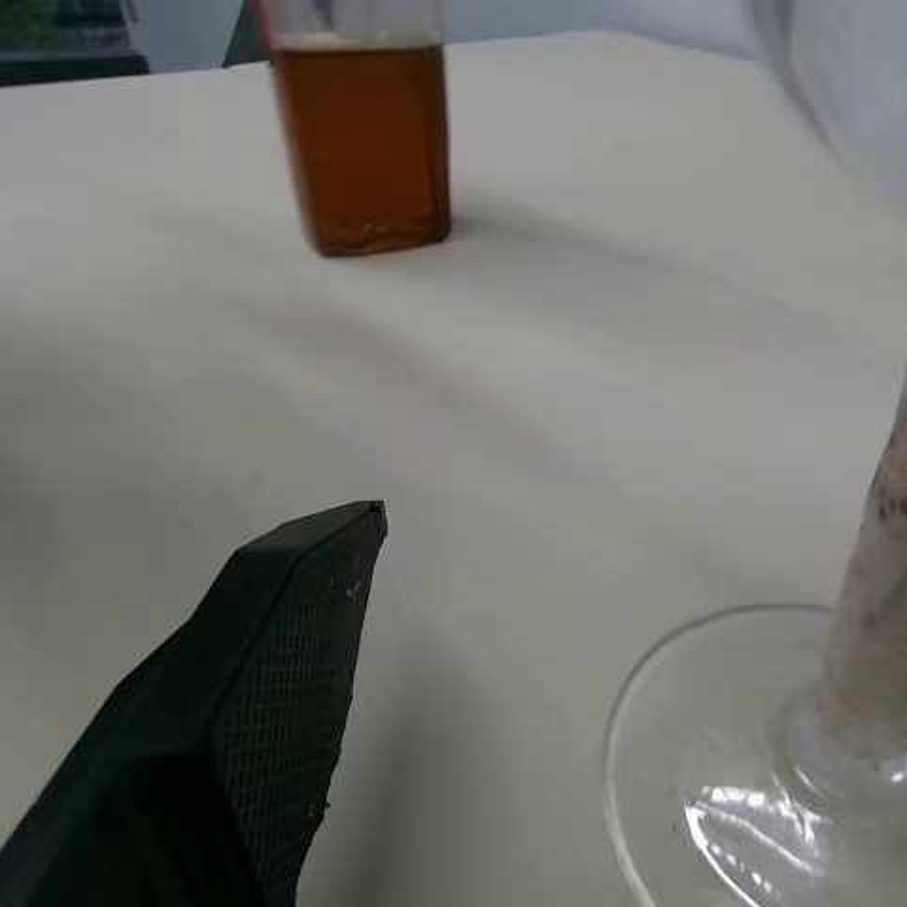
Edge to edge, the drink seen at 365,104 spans 5.5 centimetres.
